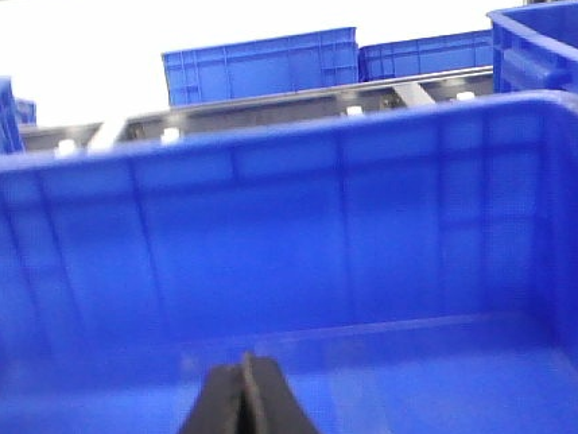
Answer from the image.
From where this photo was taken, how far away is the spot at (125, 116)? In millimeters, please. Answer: 1133
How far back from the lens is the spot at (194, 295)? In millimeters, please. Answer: 479
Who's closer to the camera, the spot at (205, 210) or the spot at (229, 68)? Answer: spot at (205, 210)
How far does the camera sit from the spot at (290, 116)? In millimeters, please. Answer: 1123
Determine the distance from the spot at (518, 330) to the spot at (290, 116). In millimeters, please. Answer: 708
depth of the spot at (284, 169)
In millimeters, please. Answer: 445
